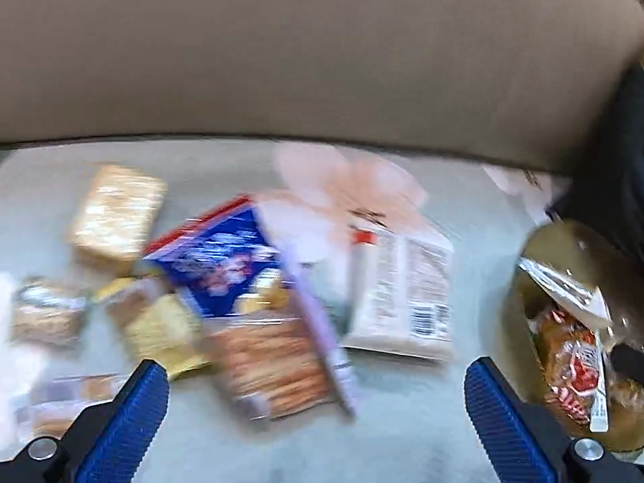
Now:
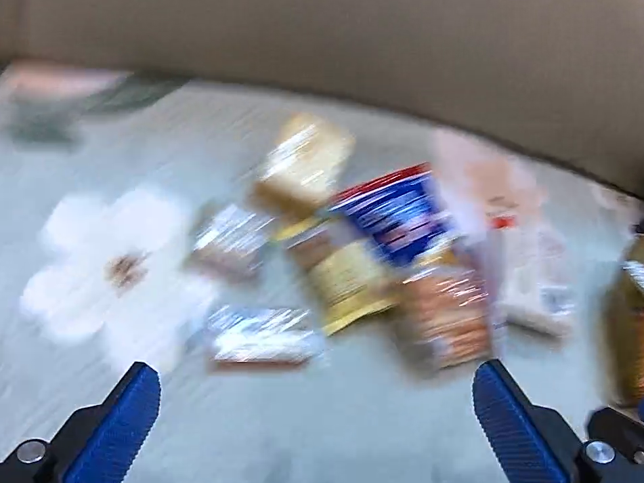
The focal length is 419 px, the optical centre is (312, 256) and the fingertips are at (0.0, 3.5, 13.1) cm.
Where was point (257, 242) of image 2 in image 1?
[74, 308]
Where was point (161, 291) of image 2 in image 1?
out of view
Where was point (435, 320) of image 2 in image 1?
[248, 374]
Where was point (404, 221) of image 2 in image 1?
[221, 265]
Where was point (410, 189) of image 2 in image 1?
[230, 226]
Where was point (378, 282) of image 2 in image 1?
[190, 337]
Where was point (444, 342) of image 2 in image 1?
[262, 397]
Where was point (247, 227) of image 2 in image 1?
[63, 293]
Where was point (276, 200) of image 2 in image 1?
[89, 261]
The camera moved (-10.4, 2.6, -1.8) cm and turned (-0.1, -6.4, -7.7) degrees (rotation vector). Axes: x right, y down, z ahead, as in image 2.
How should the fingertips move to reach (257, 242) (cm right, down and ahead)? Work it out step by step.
Same point in image 1: (74, 308)
Lens distortion: too large to triangulate
Estimated depth ≈ 30.1 cm
Right of the camera = (x - centre x) × depth / focal length = (257 - 312) × 30.1 / 419 = -4.0 cm
Down from the camera = (y - centre y) × depth / focal length = (242 - 256) × 30.1 / 419 = -1.0 cm
From the fingertips = (right, down, depth) - fingertips = (-4.0, -1.0, 30.1) - (0.0, 3.5, 13.1) = (-4.0, -4.5, 17.0) cm
If I closed now, would that point be between the fingertips? no
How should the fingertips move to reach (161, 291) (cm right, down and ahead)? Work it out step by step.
Same point in image 1: out of view, so can't triangulate
Estimated depth ≈ 27.0 cm
Right of the camera ≈ -10.2 cm
Down from the camera ≈ 2.4 cm
From the fingertips = (right, down, depth) - fingertips = (-10.2, 2.4, 27.0) - (0.0, 3.5, 13.1) = (-10.2, -1.1, 13.9) cm
If I closed now, would that point be between the fingertips? no
